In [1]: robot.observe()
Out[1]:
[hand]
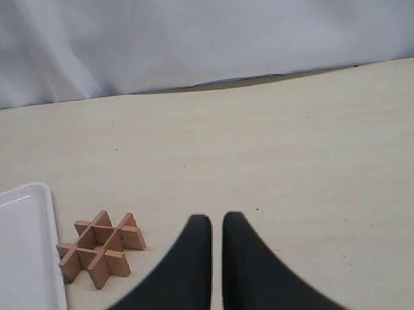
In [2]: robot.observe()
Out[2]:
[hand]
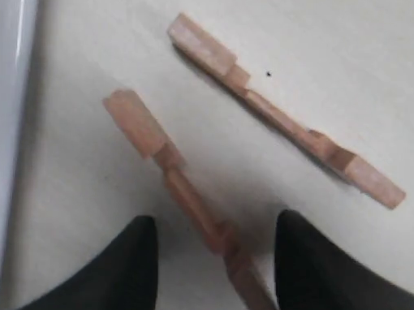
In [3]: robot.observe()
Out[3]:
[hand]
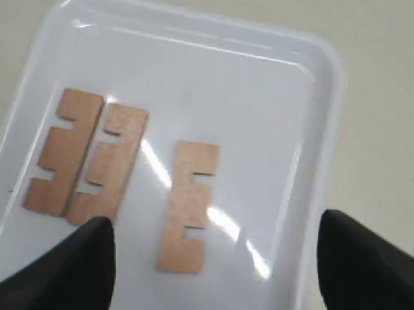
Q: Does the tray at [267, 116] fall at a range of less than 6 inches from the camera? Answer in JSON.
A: {"estimate": false}
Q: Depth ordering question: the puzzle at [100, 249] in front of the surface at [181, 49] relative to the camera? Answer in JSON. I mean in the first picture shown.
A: {"estimate": true}
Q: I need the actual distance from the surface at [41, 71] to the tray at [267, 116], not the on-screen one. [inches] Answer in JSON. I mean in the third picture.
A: {"estimate_in": 5.9}
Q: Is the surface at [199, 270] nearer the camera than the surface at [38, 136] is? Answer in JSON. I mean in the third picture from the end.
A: {"estimate": true}
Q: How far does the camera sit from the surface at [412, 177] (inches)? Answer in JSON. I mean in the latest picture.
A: {"estimate_in": 9.9}
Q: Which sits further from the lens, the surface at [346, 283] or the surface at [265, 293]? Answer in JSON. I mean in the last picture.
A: {"estimate": "surface at [265, 293]"}
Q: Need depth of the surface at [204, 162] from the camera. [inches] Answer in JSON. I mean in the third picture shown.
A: {"estimate_in": 9.8}
